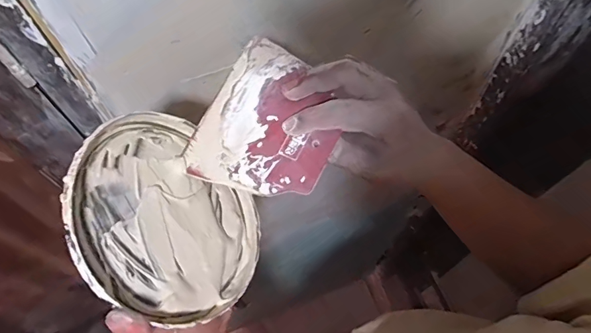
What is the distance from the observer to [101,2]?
35.8 cm

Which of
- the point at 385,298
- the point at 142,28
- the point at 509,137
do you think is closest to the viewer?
the point at 142,28

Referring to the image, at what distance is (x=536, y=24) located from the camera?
58.4cm

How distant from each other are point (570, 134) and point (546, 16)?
0.24 metres

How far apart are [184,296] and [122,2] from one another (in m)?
0.26

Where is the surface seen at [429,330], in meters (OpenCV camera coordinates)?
(0.133, 0.163, 0.414)

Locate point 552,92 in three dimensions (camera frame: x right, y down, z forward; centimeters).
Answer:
(42.3, -12.2, 68.7)

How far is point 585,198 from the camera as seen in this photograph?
0.64 meters

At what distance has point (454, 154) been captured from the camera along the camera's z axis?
0.38 meters

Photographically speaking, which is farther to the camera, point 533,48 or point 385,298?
point 385,298

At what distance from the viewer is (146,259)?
27.6 centimetres

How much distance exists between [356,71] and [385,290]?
161.1 cm

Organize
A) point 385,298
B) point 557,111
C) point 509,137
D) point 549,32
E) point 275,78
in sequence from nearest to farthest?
point 275,78 → point 549,32 → point 557,111 → point 509,137 → point 385,298

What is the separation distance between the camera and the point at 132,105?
472 mm

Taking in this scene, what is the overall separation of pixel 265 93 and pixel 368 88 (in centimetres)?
7.9

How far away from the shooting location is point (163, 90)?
476 mm

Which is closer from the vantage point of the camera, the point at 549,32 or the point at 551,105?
the point at 549,32

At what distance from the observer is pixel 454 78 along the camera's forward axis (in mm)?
716

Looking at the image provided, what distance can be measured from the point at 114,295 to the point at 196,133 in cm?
13.3

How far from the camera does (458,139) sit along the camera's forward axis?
0.88 meters

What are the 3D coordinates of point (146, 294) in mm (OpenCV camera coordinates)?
(-95, 82, 267)

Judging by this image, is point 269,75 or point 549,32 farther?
point 549,32

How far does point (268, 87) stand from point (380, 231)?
4.055ft
